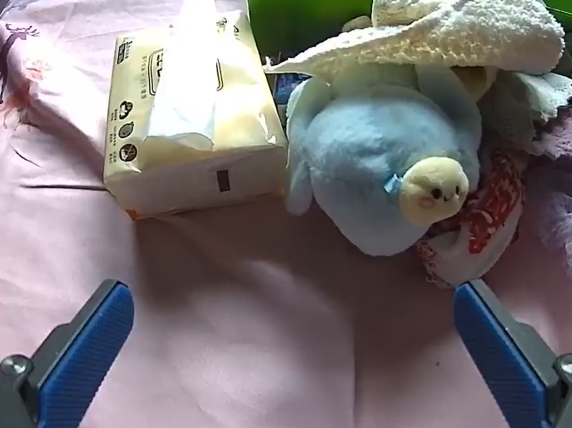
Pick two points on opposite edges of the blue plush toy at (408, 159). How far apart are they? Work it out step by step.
Physical size ≈ 8.0 cm
Opposite edges: (289, 159), (478, 160)
Size in the image = √((478 - 289)² + (160 - 159)²) = 189 px
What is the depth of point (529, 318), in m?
0.171
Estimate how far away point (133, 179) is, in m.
0.172
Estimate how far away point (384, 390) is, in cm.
15.5
